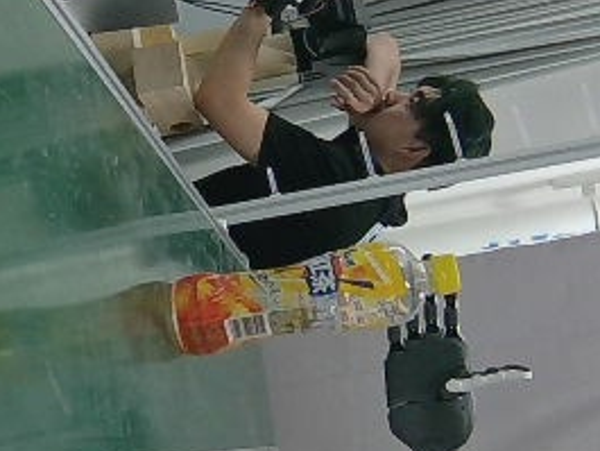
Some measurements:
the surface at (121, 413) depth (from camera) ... 0.572m.
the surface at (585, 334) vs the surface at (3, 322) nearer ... The surface at (3, 322).
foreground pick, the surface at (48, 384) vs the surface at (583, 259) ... The surface at (48, 384).
